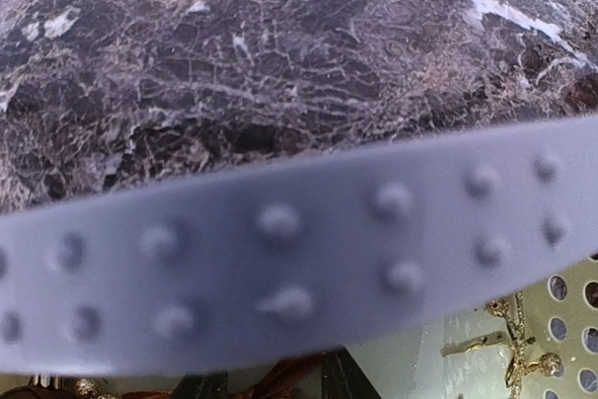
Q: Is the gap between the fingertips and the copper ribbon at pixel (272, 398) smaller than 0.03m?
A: yes
